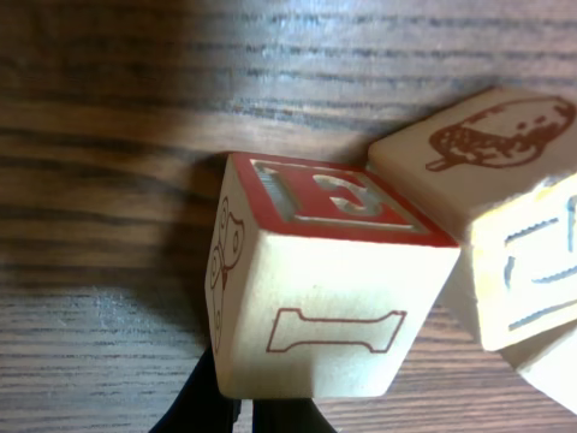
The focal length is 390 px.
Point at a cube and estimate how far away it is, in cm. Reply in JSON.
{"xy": [504, 164], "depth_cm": 5.5}
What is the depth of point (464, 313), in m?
0.06
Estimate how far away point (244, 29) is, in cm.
6.3
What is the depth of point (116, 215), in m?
0.07
